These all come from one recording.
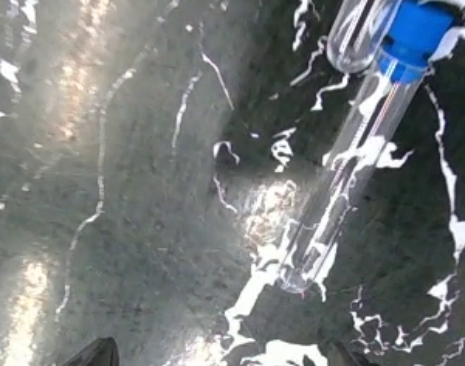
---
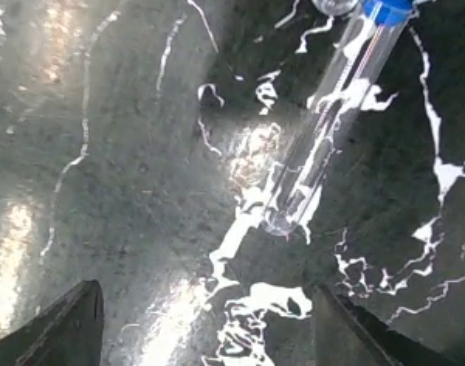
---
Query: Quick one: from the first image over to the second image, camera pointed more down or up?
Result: down
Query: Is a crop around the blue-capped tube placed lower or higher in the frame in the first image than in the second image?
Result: lower
